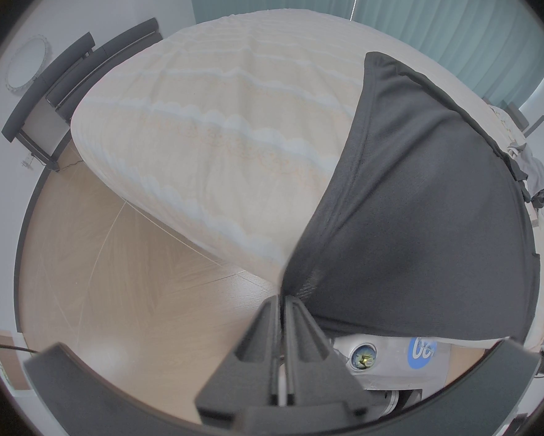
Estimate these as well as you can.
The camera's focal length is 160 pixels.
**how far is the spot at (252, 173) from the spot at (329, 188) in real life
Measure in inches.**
2.1 inches

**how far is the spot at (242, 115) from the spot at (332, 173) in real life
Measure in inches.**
3.5 inches

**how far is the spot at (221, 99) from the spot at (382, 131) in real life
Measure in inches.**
6.1 inches

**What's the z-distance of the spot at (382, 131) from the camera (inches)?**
4.6 inches

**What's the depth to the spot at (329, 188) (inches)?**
4.0 inches

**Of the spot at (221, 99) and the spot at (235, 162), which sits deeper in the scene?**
the spot at (221, 99)

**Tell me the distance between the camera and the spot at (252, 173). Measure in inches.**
4.2 inches

